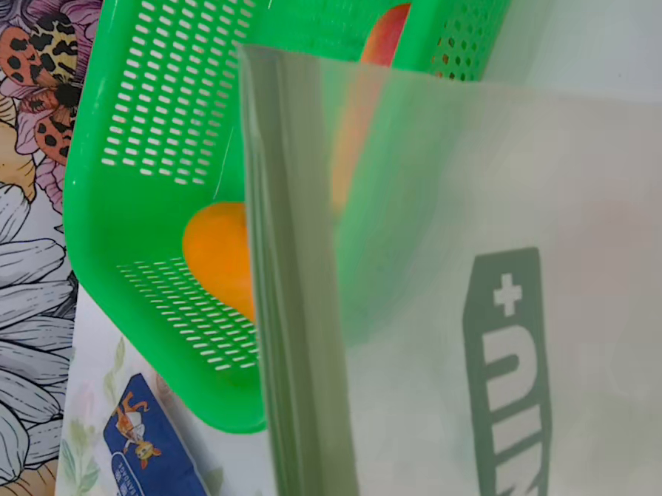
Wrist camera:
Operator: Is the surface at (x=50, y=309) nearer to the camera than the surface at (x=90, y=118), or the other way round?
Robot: the surface at (x=90, y=118)
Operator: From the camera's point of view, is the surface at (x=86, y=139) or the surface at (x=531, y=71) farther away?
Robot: the surface at (x=86, y=139)
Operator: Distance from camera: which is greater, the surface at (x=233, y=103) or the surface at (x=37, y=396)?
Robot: the surface at (x=37, y=396)
